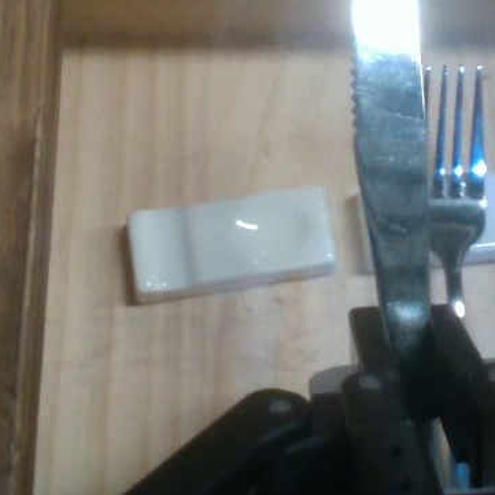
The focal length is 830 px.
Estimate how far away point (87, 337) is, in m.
0.305
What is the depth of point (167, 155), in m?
0.326
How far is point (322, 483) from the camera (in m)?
0.131
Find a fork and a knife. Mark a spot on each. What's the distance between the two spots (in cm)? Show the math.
Fork: pixel (457, 163), depth ~ 30.4 cm
Knife: pixel (387, 150), depth ~ 16.6 cm
Difference across the image ~ 4.7 cm
Depth difference = 30.4 - 16.6 = 13.8 cm
Distance = sqrt(difference across the image**2 + depth difference**2) = sqrt(4.7**2 + 13.8**2) = 14.6 cm
